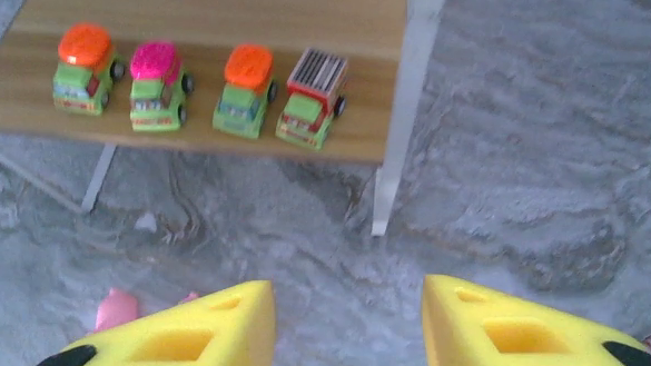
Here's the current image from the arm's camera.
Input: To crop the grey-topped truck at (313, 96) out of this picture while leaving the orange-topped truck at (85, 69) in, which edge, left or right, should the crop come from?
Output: right
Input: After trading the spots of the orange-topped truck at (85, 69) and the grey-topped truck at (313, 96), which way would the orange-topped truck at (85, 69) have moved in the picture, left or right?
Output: right
